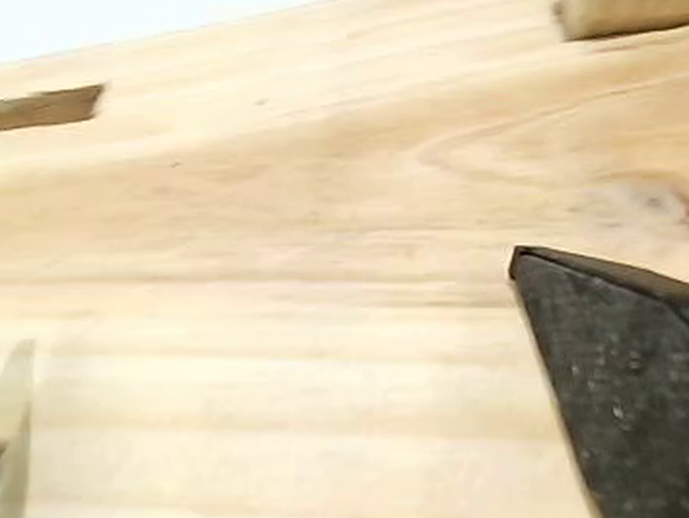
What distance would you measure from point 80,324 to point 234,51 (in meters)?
0.092

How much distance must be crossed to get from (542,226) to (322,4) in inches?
3.87

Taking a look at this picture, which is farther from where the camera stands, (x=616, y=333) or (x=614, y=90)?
(x=614, y=90)

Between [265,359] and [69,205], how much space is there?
67 millimetres

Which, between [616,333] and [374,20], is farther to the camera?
[374,20]

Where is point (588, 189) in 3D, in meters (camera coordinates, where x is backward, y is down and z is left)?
(-0.124, -0.014, -0.046)

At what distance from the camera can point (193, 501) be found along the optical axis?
0.097 metres

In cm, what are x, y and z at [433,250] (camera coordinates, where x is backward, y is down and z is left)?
(-11.9, -0.2, -1.7)

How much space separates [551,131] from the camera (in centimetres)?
13.2

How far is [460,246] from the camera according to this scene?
0.119 metres

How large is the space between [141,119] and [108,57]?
41 mm

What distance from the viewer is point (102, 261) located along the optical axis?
124 millimetres

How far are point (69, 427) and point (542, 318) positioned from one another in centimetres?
8.3

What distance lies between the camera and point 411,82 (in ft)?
0.476

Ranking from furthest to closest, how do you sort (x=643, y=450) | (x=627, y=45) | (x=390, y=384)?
1. (x=627, y=45)
2. (x=390, y=384)
3. (x=643, y=450)

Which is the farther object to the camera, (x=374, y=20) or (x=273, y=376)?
(x=374, y=20)

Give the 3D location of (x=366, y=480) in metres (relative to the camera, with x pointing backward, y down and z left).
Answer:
(-0.098, 0.035, -0.003)

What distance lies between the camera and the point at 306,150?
0.136 m

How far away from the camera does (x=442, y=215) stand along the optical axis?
0.123 m

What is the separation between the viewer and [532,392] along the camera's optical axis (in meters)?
0.103

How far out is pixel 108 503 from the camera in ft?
0.320

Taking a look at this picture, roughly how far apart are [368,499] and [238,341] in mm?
35

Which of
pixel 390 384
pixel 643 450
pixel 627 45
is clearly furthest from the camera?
pixel 627 45
